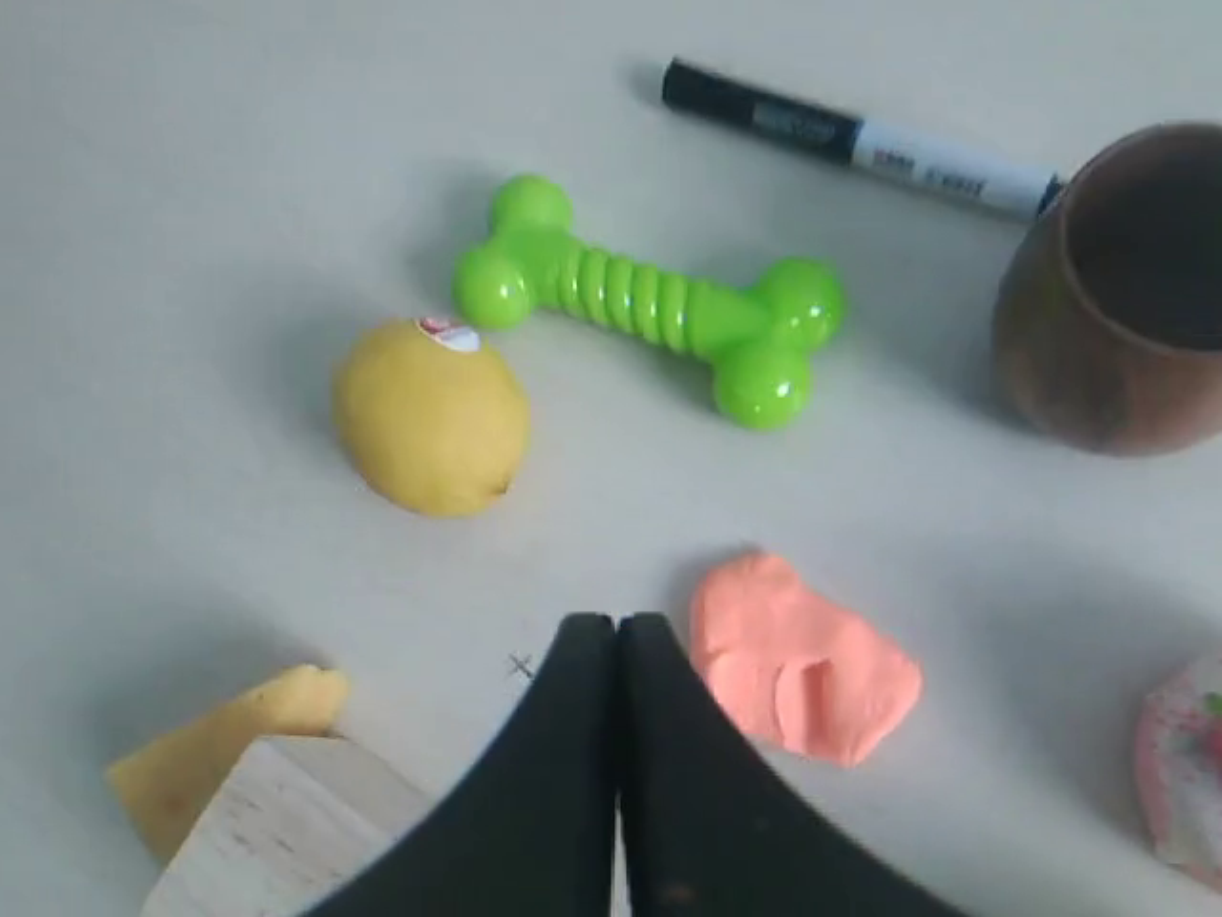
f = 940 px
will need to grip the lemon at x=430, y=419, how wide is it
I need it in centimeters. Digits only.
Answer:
6.8
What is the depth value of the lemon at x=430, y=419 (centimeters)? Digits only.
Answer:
29.0
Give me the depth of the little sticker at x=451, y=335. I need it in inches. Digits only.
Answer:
11.9
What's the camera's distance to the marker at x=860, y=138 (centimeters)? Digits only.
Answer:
32.3
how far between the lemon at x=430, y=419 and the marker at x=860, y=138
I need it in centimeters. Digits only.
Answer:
17.4
